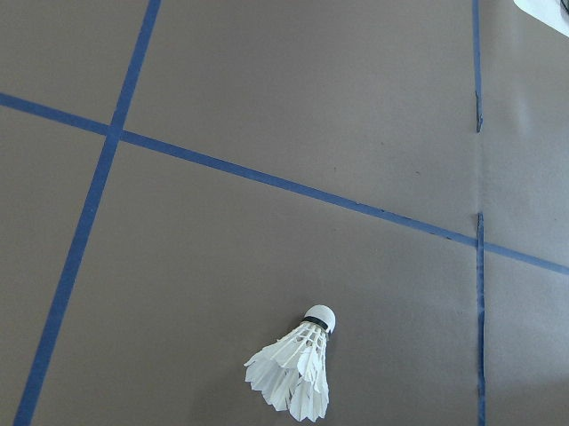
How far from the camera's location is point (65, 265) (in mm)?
312

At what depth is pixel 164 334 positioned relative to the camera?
0.325 metres

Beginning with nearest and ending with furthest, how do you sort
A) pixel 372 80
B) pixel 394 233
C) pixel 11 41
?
pixel 11 41
pixel 394 233
pixel 372 80

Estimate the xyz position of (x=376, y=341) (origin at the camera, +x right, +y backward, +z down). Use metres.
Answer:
(0.087, -0.393, 0.114)

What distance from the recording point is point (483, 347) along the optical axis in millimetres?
438

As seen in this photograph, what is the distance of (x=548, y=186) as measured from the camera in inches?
21.63

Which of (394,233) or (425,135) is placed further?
(425,135)

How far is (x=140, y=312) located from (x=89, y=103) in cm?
18.0

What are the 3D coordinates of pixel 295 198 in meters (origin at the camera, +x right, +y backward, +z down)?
(0.011, -0.401, -0.021)

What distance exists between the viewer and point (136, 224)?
1.113ft

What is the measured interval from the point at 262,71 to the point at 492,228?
1.045 ft

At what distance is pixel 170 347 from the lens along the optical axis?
324 mm

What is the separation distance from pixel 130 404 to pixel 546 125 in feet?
2.019

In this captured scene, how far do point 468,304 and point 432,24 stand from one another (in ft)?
1.195

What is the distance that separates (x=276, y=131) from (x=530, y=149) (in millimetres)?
365

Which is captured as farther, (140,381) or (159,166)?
(159,166)

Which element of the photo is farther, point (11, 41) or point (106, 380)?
point (11, 41)

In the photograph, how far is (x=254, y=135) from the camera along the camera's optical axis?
403 mm

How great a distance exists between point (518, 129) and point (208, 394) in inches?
20.09

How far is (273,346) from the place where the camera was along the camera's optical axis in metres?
0.337

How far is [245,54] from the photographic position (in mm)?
425

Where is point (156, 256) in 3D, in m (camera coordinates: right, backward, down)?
(-0.103, -0.338, 0.030)

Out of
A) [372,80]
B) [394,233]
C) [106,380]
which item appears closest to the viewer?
[106,380]
